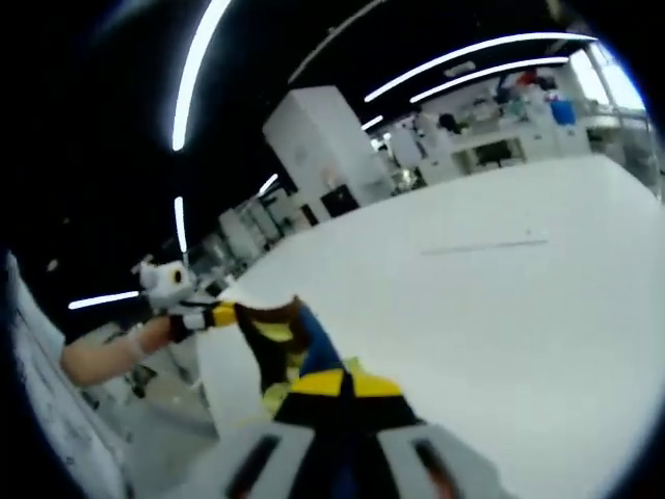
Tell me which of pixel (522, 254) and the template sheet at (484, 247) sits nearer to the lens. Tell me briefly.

Pixel (522, 254) is closer.

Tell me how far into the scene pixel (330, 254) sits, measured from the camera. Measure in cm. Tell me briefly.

Roughly 84.7 cm from the viewpoint.

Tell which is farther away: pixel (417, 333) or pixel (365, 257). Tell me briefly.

Pixel (365, 257) is further.

